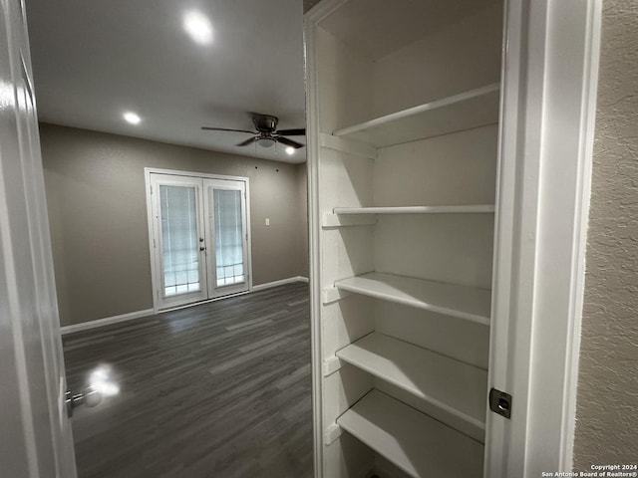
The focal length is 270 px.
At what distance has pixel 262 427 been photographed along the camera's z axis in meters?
1.91

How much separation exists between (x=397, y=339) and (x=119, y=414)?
7.13 feet

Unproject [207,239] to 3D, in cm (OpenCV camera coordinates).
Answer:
(-188, 1, 462)

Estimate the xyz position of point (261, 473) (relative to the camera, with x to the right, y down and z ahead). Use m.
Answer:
(-0.33, 1.37, 1.59)

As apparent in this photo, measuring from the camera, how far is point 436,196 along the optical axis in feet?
3.99

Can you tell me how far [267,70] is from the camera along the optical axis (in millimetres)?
2211

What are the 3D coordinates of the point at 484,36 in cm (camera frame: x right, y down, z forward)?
(62, -76, 102)

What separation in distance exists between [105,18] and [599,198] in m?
2.40

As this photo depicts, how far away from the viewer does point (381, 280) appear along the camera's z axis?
1311mm

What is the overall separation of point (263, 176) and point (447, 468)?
5007 mm

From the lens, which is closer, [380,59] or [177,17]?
[380,59]

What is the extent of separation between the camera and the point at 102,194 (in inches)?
143

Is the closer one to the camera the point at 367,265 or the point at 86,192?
the point at 367,265

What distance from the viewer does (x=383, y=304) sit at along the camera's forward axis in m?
1.45

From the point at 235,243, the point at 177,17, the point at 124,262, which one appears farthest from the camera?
the point at 235,243

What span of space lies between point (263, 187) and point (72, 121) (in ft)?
9.29

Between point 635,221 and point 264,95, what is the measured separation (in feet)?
9.02

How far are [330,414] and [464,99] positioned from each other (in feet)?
4.58

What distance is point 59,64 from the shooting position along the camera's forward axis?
201 cm

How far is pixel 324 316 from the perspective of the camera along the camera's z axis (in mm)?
1247

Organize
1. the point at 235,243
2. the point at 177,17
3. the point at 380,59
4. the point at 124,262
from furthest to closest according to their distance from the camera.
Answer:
the point at 235,243
the point at 124,262
the point at 177,17
the point at 380,59

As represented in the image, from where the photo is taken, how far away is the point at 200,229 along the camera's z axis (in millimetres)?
4551

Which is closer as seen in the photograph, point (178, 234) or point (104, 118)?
point (104, 118)
